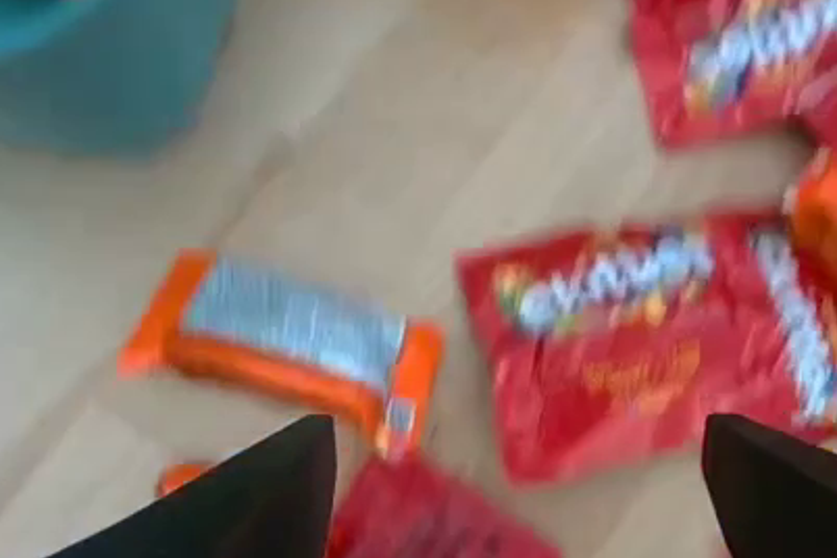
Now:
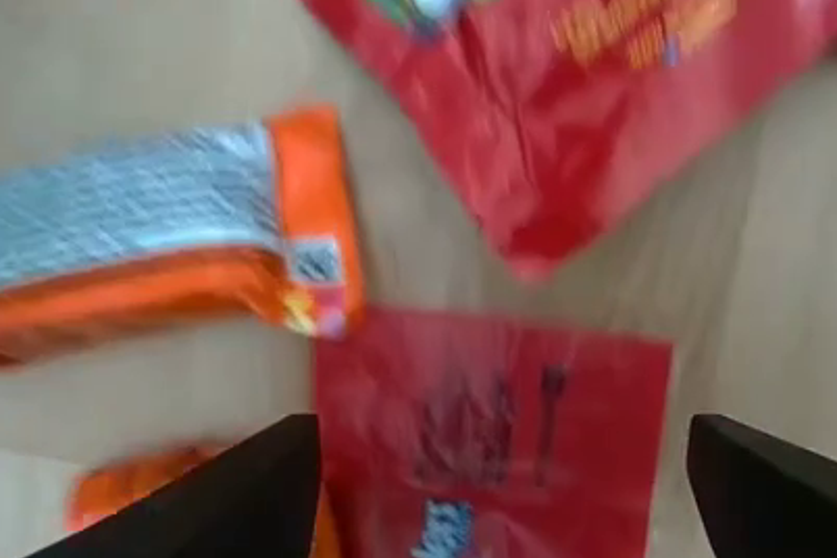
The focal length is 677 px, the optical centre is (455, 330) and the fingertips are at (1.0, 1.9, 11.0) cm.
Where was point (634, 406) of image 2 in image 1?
out of view
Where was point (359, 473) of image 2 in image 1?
[361, 541]
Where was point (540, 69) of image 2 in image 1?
[568, 383]
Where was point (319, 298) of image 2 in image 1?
[394, 436]
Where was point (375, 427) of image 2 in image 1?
[385, 520]
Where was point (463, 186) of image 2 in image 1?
[503, 417]
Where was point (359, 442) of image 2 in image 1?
[370, 522]
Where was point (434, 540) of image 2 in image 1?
out of view
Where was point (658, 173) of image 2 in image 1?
[600, 462]
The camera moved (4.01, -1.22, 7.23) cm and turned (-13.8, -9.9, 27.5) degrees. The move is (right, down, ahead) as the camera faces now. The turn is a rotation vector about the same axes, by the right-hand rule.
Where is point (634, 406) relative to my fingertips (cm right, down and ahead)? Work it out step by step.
Same point in image 1: out of view, so can't triangulate
Depth ≈ 11.5 cm
Right of the camera = (x - centre x) · depth / focal length = (634 - 455) · 11.5 / 677 = 3.0 cm
Down from the camera = (y - centre y) · depth / focal length = (406 - 330) · 11.5 / 677 = 1.3 cm
From the fingertips = (right, down, depth) - fingertips = (3.0, 1.3, 11.5) - (1.0, 1.9, 11.0) = (2.0, -0.6, 0.5) cm
Between the fingers? maybe
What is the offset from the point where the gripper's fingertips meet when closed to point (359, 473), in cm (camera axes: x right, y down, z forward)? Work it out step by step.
Same point in image 1: (361, 541)
Lens distortion: small
Without the rotation = (361, 541) rotated by (13.8, 9.9, -27.5) degrees = (542, 369)
Parallax in x = 542 - 359 = 183 px
Pixels from centre = 542 - 455 = 87 px
Depth = (focal length · move right - pixels from centre · move ahead) / parallax = (677 · 4.01 - 87 · 7.23) / 183 = (2714.77 - 629.01) / 183 = 2085.76 / 183 = 11.4 cm
Right of the camera = (x - centre x) · depth / focal length = (359 - 455) · 11.4 / 677 = -1.6 cm
Down from the camera = (y - centre y) · depth / focal length = (473 - 330) · 11.4 / 677 = 2.4 cm
From the fingertips = (right, down, depth) - fingertips = (-1.6, 2.4, 11.4) - (1.0, 1.9, 11.0) = (-2.6, 0.5, 0.4) cm
Between the fingers? maybe
